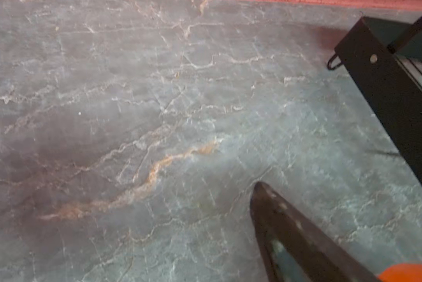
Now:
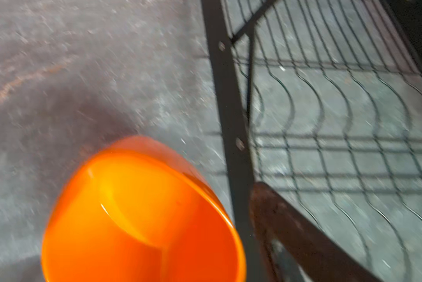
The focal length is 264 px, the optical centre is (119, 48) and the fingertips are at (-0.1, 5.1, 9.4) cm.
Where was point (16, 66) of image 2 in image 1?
[162, 140]
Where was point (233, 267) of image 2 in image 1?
out of view
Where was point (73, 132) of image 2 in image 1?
[253, 241]
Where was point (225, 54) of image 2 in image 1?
out of view
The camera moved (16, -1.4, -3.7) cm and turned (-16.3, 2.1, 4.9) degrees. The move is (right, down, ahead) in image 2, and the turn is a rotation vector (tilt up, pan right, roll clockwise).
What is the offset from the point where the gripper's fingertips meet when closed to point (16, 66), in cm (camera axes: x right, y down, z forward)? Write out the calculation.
Match in image 1: (162, 140)
Lens distortion: small
Without the rotation = (162, 140) rotated by (16.3, -2.1, -4.9) degrees = (154, 58)
Disparity in x = 154 - 16 = 138 px
Pixels from centre = 154 - 119 = 35 px
Depth = (focal length · move right - pixels from centre · move ahead) / disparity = (264 · 16 - 35 · (-3.7)) / 138 = (4224 - (-129.5)) / 138 = 4353.5 / 138 = 31.5 cm
Right of the camera = (x - centre x) · depth / focal length = (16 - 119) · 31.5 / 264 = -12.3 cm
Down from the camera = (y - centre y) · depth / focal length = (66 - 48) · 31.5 / 264 = 2.1 cm
Offset = (right, down, depth) - fingertips = (-12.3, 2.1, 31.5) - (-0.1, 5.1, 9.4) = (-12.2, -3.0, 22.1) cm
Between the fingers? no
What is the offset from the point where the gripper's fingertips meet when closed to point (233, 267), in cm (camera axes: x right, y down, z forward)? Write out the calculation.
Match in image 1: out of view, so can't triangulate
Depth ≈ 16.2 cm
Right of the camera ≈ 7.0 cm
Down from the camera ≈ 12.6 cm
Offset = (right, down, depth) - fingertips = (7.0, 12.6, 16.2) - (-0.1, 5.1, 9.4) = (7.1, 7.5, 6.8) cm
Between the fingers? no
